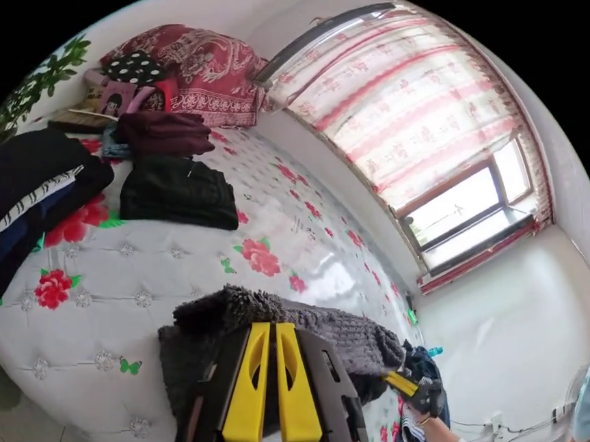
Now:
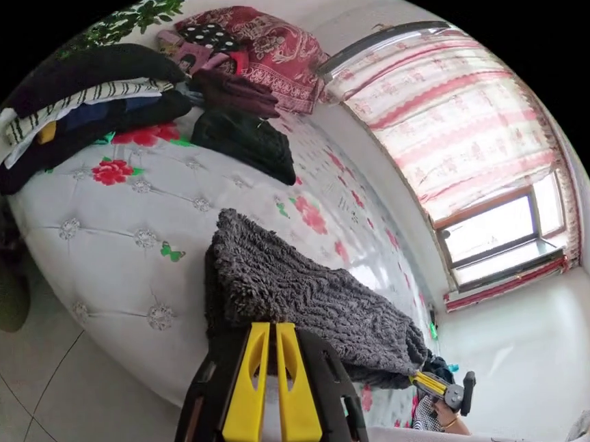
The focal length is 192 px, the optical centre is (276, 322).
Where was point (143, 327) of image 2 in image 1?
[130, 439]
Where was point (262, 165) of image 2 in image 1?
[199, 219]
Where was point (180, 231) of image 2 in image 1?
[130, 340]
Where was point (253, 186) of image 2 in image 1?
[192, 251]
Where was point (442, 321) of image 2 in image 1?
[420, 304]
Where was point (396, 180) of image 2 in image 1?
[350, 176]
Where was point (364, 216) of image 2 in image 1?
[321, 227]
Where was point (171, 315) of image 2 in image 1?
[147, 424]
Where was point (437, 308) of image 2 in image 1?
[413, 293]
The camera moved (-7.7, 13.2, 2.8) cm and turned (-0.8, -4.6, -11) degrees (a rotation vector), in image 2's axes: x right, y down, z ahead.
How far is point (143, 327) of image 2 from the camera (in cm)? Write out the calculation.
Same point in image 1: (130, 439)
Lens distortion: too large to triangulate
Depth by eye ≈ 21.4 cm
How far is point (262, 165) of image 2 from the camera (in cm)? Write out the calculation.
Same point in image 1: (199, 219)
Lens distortion: too large to triangulate
Depth by eye ≈ 46.0 cm
